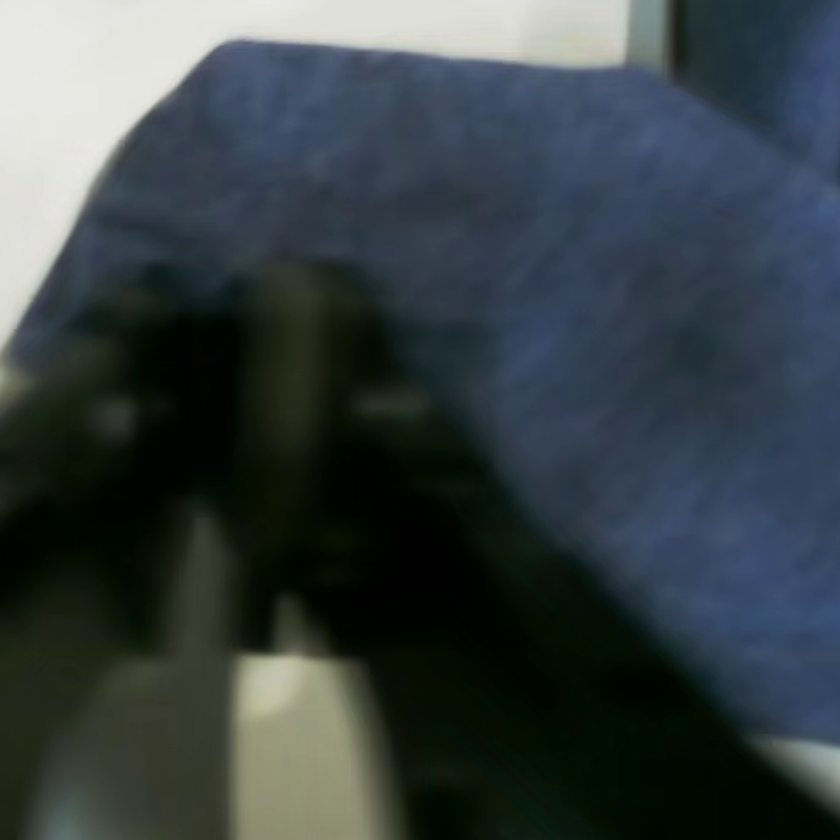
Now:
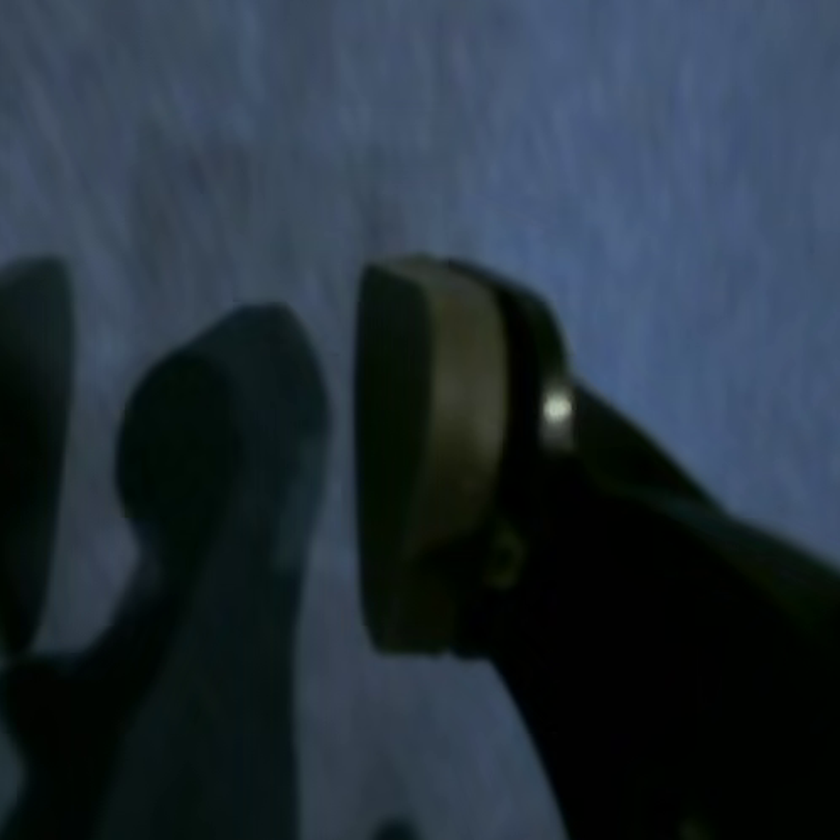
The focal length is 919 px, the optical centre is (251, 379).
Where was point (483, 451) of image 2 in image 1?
moved
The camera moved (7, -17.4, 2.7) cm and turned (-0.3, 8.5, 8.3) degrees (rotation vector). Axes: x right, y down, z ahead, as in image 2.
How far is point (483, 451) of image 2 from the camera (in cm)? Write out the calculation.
In image 1: it moved, so can't triangulate
Depth by eye: about 8.5 cm
